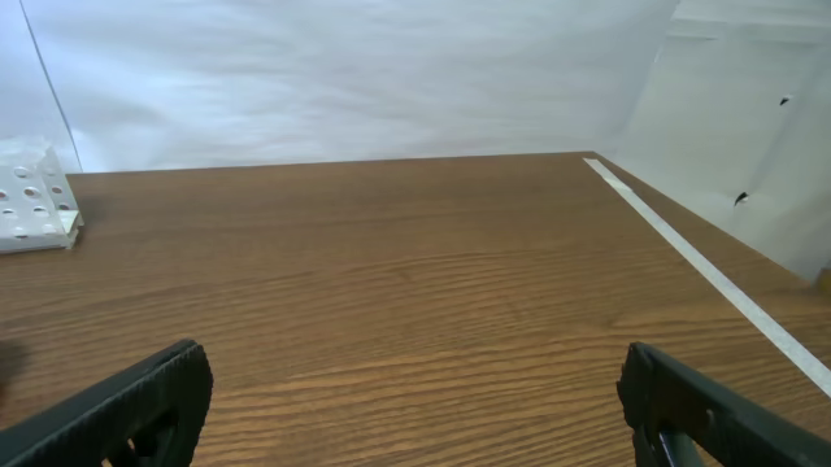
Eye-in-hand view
[request] Where is the white perforated plastic rack near (42, 221) left-right relative to the gripper fingers, and how far in inches?
[reply] Left by 13.9 inches.
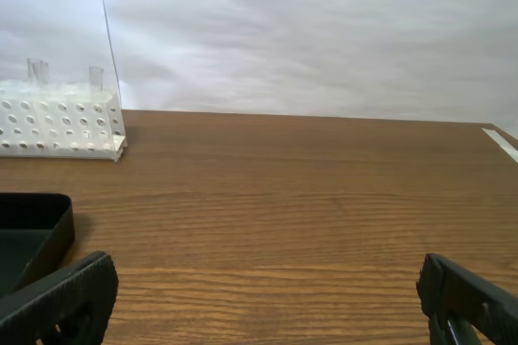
[request] Where is the tray near (16, 224) left-right relative to the gripper fingers, and how far in inches?
[reply] Left by 10.5 inches.
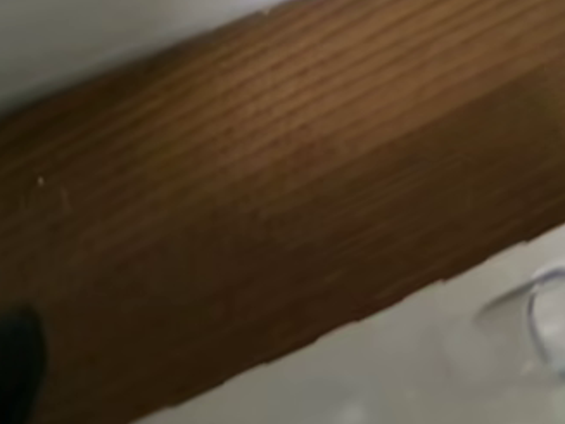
[request] Where is the white perforated plastic rack near (389, 385) left-right relative to the gripper fingers, and how far in inches?
[reply] Right by 0.6 inches.
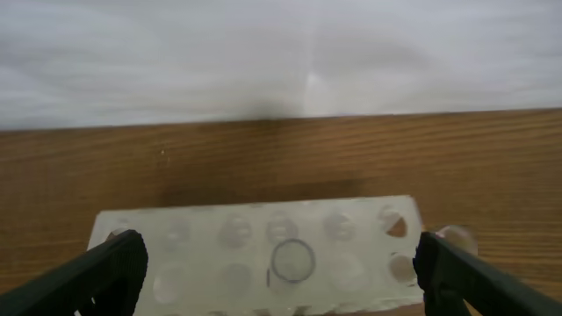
[request] Where is the white perforated plastic rack near (305, 257) left-right relative to the gripper fingers, and how far in inches?
[reply] Right by 0.4 inches.
